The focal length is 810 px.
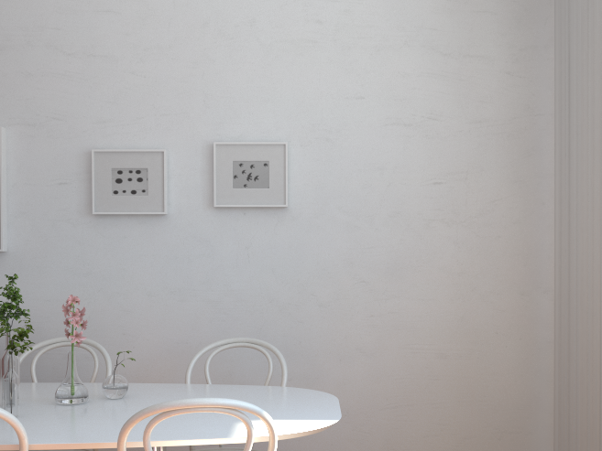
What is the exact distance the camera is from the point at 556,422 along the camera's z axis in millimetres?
3233

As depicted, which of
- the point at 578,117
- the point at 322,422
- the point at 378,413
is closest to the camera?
the point at 322,422

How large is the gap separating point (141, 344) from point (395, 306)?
1.10 meters

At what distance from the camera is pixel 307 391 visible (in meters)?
2.78

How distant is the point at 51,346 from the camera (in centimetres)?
317

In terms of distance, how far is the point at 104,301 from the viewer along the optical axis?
11.4 feet

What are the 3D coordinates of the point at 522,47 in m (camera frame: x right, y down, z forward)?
(0.95, -0.76, 3.49)

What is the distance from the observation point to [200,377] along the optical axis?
347 centimetres

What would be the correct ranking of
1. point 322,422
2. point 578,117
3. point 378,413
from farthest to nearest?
point 378,413 > point 578,117 > point 322,422

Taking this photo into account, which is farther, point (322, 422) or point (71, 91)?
point (71, 91)

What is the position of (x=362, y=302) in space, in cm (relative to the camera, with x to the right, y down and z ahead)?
(26, 33, 347)

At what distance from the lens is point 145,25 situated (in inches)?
138

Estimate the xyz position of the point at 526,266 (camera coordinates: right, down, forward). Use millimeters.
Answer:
(967, 177, 3463)

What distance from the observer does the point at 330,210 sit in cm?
348

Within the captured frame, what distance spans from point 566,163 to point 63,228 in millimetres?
2086

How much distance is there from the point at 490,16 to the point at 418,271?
1.13m

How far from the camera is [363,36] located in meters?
3.49

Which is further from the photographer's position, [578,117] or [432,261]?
[432,261]

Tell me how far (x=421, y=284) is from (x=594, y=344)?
0.85 m

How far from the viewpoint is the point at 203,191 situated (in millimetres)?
3485

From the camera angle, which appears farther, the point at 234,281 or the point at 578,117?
the point at 234,281

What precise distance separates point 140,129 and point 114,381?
1252 mm

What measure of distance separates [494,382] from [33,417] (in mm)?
1945
